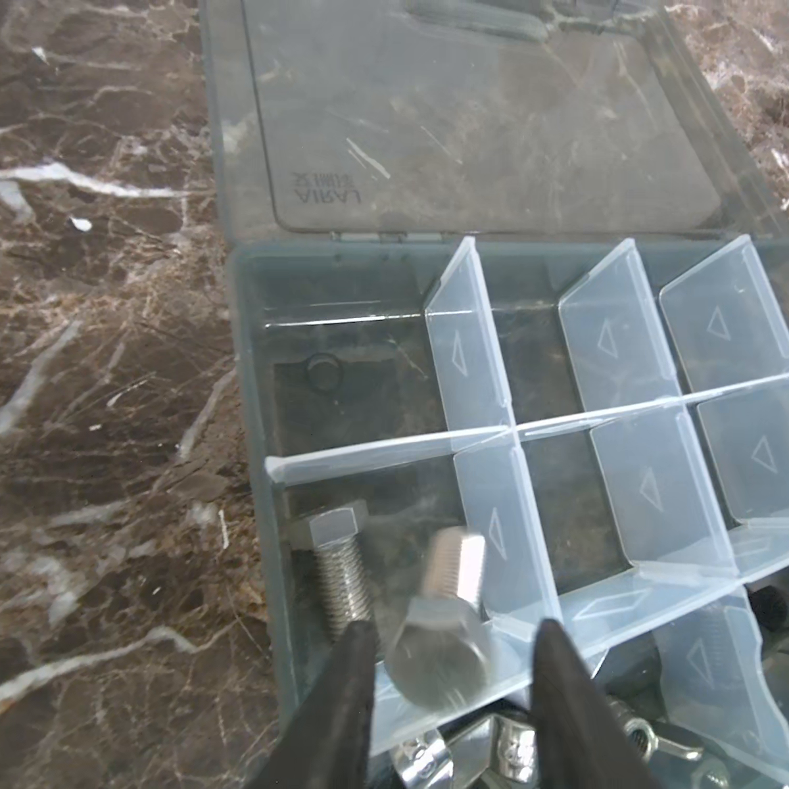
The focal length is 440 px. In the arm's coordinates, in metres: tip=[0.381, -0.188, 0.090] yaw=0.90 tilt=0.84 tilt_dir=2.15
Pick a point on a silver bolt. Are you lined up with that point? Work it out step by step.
Silver bolt: at (329, 530)
Spot straight below the gripper: (377, 608)
Gap right in the image ≈ -0.022 m
Gap up in the image ≈ 0.025 m
Image right, in the arm's axes = (cos(yaw), sin(yaw)) = (cos(0.90), sin(0.90)) = (0.622, 0.783)
Image up, in the arm's axes = (-sin(yaw), cos(yaw)) = (-0.783, 0.622)
Move = gap right × image right + gap up × image up = -0.022 × (0.622, 0.783) + 0.025 × (-0.783, 0.622) = (-0.033, -0.002) m
Goal = tip + move = (0.381, -0.188) + (-0.033, -0.002) = (0.348, -0.190) m
Distance to move = √((-0.033)² + (-0.002)²) = 0.033 m
Lined up (within 0.02 m)? 0.033 ≥ 0.02, so no
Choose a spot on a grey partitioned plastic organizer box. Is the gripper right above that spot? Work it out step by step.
Grey partitioned plastic organizer box: at (486, 116)
Spot straight below the gripper: (377, 608)
Gap right in the image ≈ 0.049 m
Gap up in the image ≈ 0.236 m
Image right, in the arm's axes = (cos(yaw), sin(yaw)) = (cos(0.90), sin(0.90)) = (0.622, 0.783)
Image up, in the arm's axes = (-sin(yaw), cos(yaw)) = (-0.783, 0.622)
Move = gap right × image right + gap up × image up = 0.049 × (0.622, 0.783) + 0.236 × (-0.783, 0.622) = (-0.154, 0.185) m
Goal = tip + move = (0.381, -0.188) + (-0.154, 0.185) = (0.227, -0.003) m
Distance to move = √((-0.154)² + 0.185²) = 0.241 m
Lined up (within 0.02 m)? 0.241 ≥ 0.02, so no
